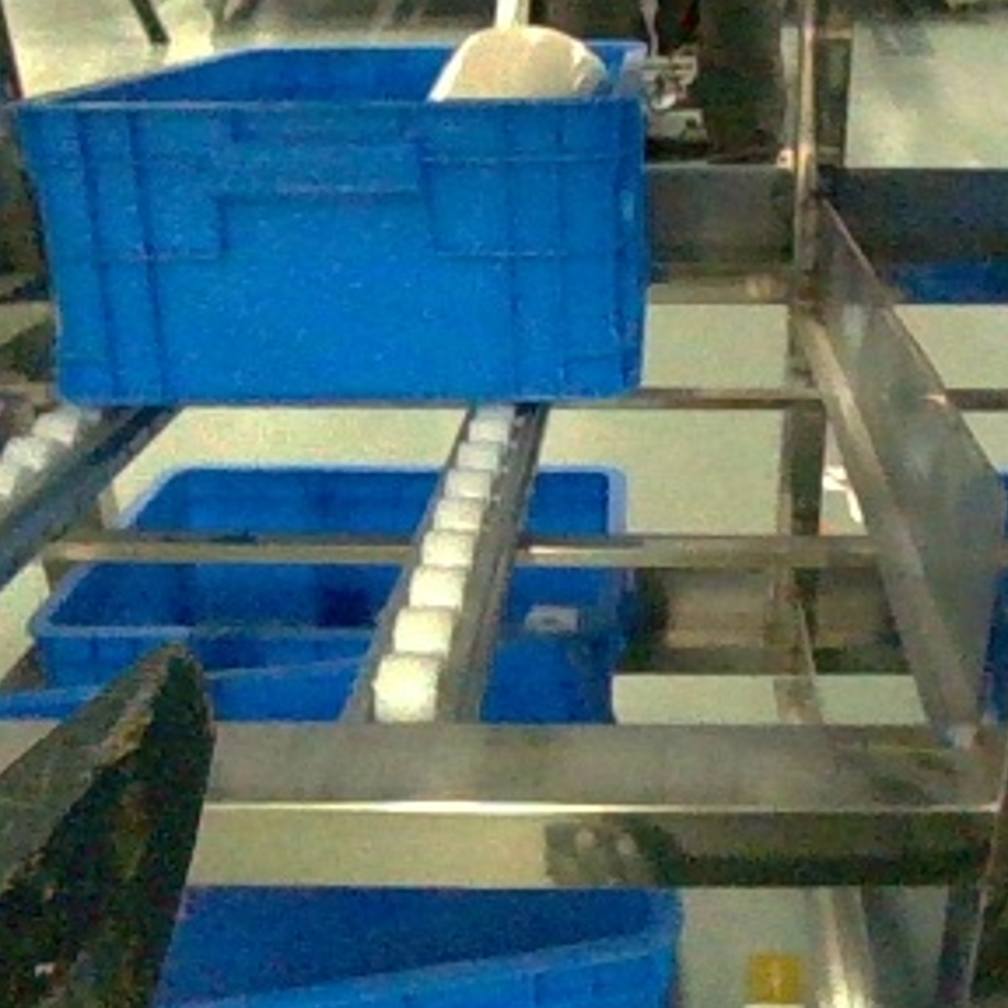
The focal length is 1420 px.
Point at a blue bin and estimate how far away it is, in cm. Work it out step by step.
Position in the image: (274, 229)
Opposite edges: (48, 228), (643, 221)
Size in the image = √((643 - 48)² + (228 - 221)²) = 595 px
True size ≈ 30.7 cm
Depth = focal length × true size / size in the image = 1420 × 30.7 / 595 = 73.3 cm
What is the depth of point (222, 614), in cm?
125.5
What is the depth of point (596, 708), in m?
1.088
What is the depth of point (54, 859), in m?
0.077
